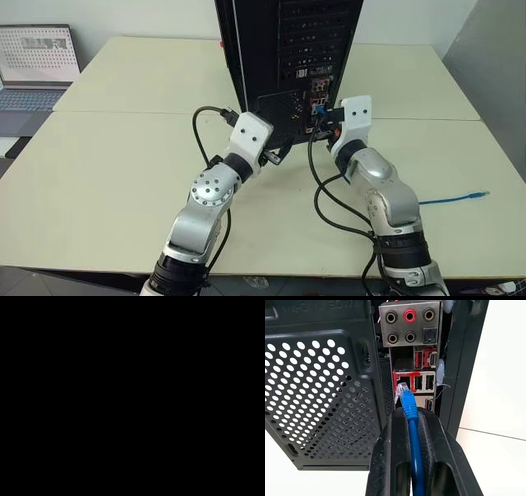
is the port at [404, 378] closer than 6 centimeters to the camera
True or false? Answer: False.
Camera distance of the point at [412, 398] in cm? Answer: 9.5 centimeters.
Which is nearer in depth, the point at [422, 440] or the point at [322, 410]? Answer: The point at [422, 440].
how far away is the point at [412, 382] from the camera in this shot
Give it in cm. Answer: 12.1 centimeters.
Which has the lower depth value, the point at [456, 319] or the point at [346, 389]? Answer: The point at [456, 319].
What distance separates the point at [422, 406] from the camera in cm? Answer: 13.0 centimeters.
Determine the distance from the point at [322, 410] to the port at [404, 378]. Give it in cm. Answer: 7.3 centimeters.
